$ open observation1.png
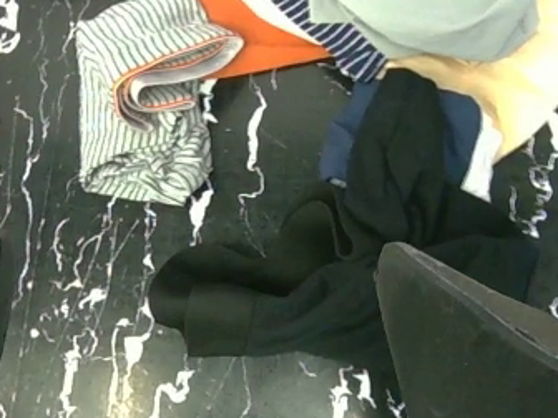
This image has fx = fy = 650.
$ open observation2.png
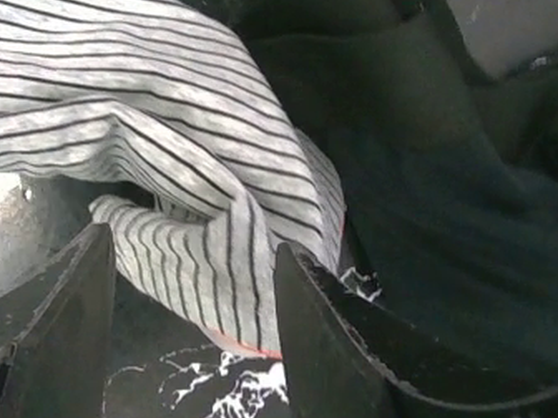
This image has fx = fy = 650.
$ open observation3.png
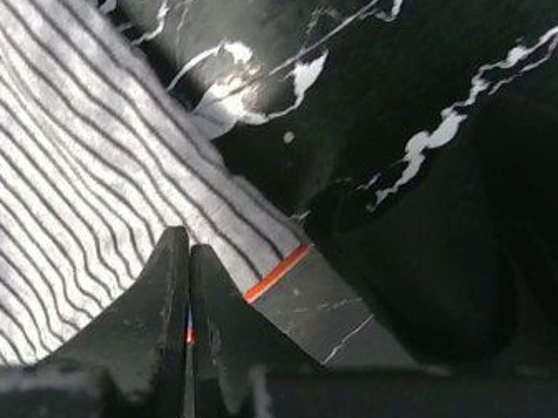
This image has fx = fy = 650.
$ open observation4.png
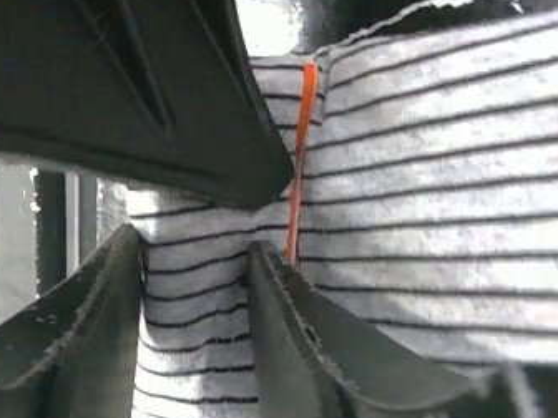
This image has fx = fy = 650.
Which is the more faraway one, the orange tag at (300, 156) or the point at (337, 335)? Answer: orange tag at (300, 156)
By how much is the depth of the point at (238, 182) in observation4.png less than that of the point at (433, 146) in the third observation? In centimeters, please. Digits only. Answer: 5.6
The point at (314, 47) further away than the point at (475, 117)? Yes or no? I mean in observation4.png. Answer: Yes
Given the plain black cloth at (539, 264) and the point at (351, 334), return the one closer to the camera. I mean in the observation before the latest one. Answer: plain black cloth at (539, 264)
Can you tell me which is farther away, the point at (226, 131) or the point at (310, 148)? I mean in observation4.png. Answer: point at (310, 148)
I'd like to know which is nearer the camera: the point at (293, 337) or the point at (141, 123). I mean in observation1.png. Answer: point at (293, 337)
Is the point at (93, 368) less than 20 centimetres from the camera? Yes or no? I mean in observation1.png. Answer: No
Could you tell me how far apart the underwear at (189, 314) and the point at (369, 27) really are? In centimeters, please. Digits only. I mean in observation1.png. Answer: 21.3
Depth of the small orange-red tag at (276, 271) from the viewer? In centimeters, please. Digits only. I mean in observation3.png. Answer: 17.0
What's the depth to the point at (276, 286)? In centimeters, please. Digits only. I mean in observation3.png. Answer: 20.9
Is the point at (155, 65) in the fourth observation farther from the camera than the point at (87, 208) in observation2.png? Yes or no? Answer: No
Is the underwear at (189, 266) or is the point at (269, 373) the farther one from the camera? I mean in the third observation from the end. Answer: point at (269, 373)
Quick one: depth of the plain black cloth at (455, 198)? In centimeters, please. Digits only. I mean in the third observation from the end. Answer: 20.8
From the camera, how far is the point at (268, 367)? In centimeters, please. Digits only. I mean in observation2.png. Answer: 26.2
